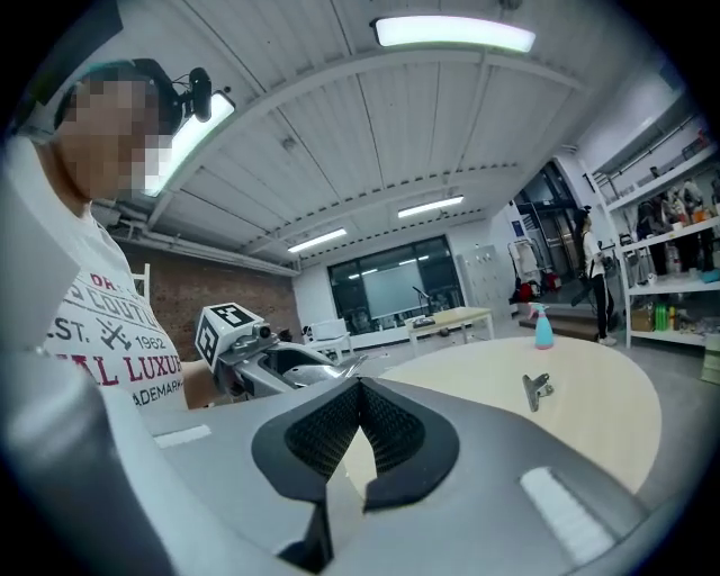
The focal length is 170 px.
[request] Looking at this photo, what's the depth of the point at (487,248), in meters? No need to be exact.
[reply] 3.21
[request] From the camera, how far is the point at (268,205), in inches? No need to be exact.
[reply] 85
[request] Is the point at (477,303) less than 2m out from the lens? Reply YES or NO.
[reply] NO
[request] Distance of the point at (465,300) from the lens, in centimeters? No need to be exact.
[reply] 376
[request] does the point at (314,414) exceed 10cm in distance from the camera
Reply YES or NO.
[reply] NO
